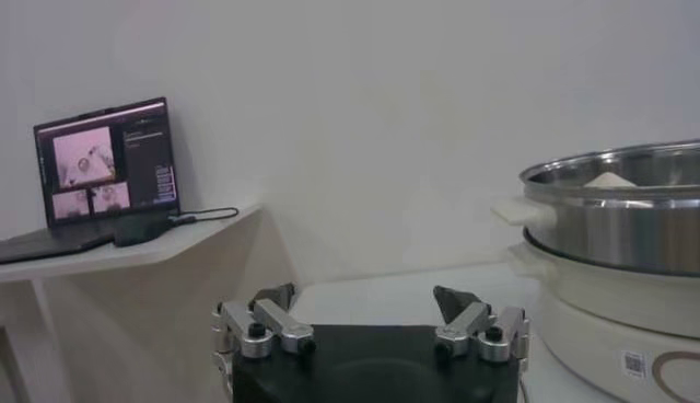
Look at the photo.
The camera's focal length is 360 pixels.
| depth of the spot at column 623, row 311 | 323 millimeters |
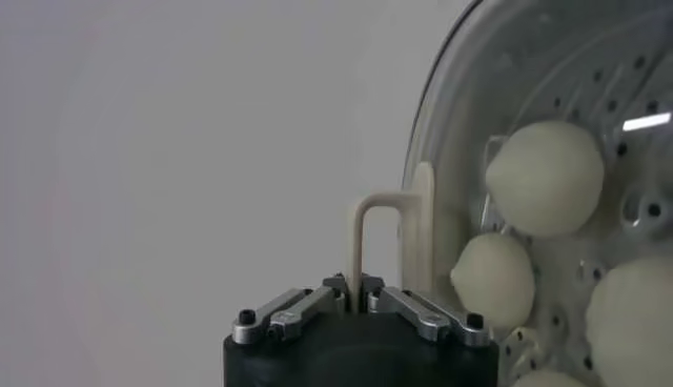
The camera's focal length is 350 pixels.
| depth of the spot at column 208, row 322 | 517 millimeters |
